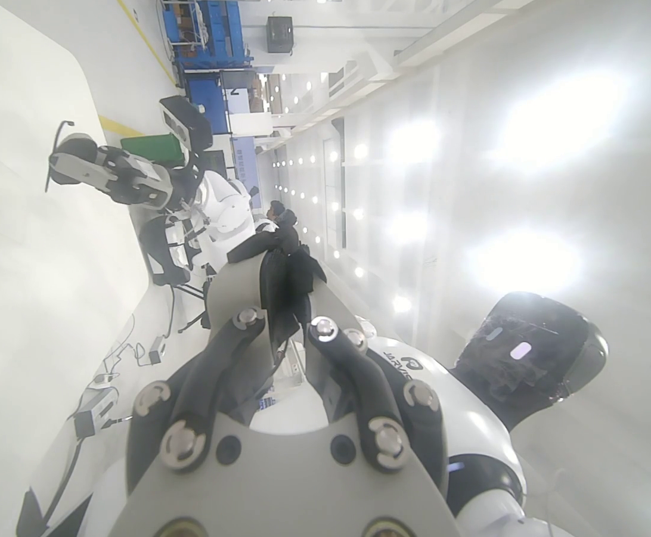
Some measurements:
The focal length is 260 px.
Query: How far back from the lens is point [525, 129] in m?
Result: 3.31 meters
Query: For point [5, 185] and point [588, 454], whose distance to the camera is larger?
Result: Point [588, 454]
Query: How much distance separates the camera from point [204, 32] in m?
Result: 4.04 meters
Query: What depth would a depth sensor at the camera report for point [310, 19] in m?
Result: 4.15 meters
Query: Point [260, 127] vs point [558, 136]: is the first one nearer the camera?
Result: No
